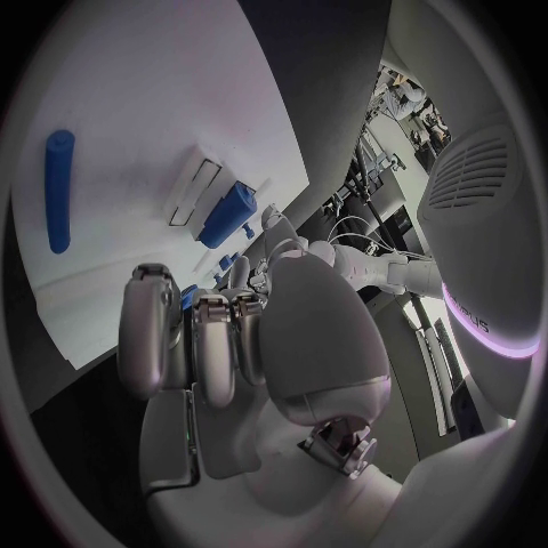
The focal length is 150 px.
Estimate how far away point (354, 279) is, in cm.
42.5
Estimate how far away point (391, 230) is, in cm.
229.5
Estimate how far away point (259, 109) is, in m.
0.091
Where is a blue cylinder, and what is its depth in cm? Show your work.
Pixel: (233, 210)
Edges: (216, 207), (238, 226)
Size in pixels = √((238 - 216)² + (226 - 207)²) = 29 px
Real size ≈ 2.5 cm
Distance from the camera = focal length · real size / size in pixels = 150 · 2.5 / 29 = 12.9 cm
